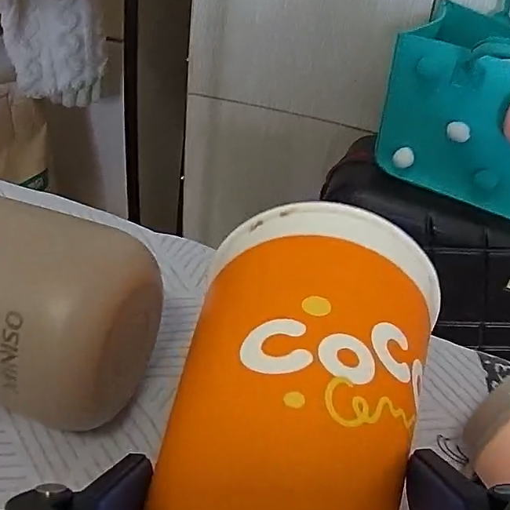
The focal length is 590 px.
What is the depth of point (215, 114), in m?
0.889
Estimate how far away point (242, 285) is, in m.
0.148
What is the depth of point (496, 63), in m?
0.535
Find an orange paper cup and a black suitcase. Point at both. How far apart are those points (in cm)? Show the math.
Orange paper cup: at (302, 383), depth ~ 12.4 cm
Black suitcase: at (491, 278), depth ~ 68.9 cm
Gap in the image plane ~ 27.5 cm
Depth gap = 68.9 - 12.4 = 56.5 cm
Straight-line distance = sqrt(gap in the image plane**2 + depth gap**2) = sqrt(27.5**2 + 56.5**2) = 62.8 cm
